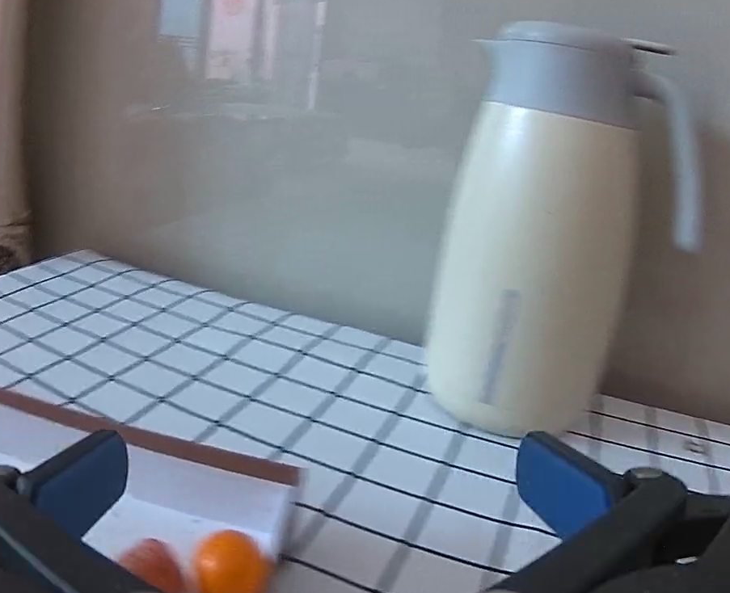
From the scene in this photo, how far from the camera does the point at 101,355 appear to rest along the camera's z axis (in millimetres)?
442

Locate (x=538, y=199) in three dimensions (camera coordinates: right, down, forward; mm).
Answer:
(108, -60, 360)

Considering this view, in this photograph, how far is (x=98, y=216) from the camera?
2.184 feet

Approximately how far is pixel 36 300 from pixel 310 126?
308 mm

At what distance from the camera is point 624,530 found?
7.3 cm

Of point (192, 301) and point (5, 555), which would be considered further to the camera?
point (192, 301)

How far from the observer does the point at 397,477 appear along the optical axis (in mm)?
357

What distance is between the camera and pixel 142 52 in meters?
0.589

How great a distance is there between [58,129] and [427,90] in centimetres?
46.1

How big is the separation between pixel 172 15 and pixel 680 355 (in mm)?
594

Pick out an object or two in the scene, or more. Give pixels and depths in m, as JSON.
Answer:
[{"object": "orange fruit", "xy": [230, 563], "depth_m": 0.231}]

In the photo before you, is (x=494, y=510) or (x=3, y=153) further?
(x=3, y=153)

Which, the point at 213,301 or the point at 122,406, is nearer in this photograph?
the point at 122,406

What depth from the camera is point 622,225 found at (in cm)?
36.8

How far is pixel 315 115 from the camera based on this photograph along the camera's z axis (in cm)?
54.0

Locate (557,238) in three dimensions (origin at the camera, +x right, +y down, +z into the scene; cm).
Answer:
(12.0, -3.6, 36.1)

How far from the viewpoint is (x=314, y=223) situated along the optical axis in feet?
1.863

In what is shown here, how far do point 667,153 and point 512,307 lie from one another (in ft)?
0.666
